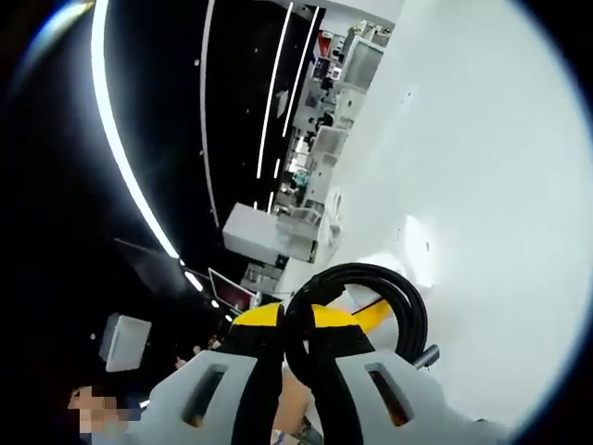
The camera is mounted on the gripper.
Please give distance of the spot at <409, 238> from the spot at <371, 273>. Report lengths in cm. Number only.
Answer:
16.7
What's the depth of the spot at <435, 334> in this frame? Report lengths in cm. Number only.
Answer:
12.9
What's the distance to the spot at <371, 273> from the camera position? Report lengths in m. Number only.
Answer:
0.113
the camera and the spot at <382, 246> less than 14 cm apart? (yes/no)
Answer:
No
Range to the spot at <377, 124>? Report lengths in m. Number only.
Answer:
0.521
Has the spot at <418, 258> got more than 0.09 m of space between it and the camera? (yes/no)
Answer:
Yes
